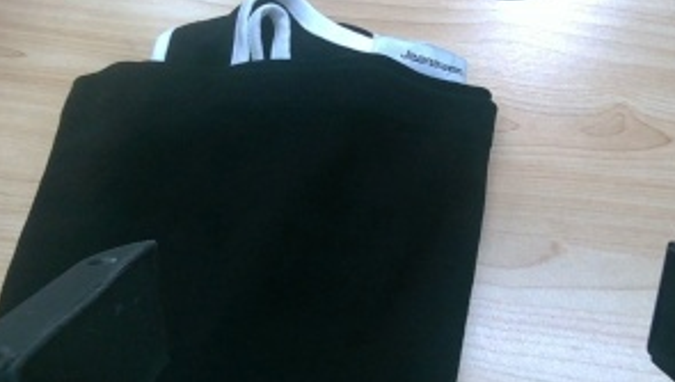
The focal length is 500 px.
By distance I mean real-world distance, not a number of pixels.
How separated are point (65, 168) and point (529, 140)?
0.673 ft

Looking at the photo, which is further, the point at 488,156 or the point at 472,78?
the point at 472,78

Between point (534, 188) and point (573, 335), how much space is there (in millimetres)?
63

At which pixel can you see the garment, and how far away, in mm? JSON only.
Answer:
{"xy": [259, 259], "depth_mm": 180}

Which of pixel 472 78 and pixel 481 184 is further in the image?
pixel 472 78

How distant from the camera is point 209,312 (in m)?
0.176

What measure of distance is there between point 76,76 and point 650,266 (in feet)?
0.937

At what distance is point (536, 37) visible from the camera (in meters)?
0.248

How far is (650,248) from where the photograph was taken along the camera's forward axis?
0.191 metres

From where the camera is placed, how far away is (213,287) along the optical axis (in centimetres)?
18.0

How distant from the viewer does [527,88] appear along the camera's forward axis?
0.767 feet

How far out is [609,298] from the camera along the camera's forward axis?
0.183 m

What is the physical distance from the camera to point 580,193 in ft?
0.675

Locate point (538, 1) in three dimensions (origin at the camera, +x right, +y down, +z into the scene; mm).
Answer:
(105, -98, 259)

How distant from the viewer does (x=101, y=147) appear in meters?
0.219

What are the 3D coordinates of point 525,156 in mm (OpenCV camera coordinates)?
(83, -15, 217)

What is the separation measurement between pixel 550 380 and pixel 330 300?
85 mm

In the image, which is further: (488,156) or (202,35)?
(202,35)
